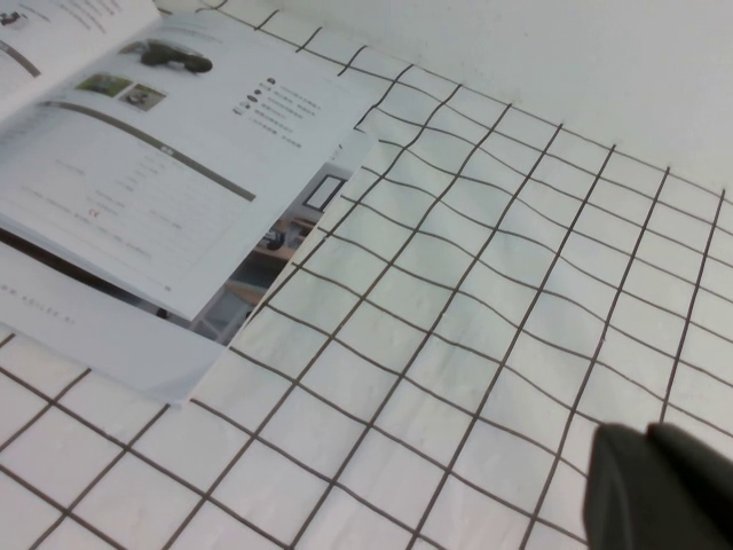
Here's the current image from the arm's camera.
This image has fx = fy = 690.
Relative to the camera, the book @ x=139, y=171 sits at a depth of 46.0cm.
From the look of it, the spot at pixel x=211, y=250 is 43.8cm from the camera.
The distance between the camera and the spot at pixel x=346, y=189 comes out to 50.8cm.
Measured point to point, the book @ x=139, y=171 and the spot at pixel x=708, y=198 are 44.4cm apart.
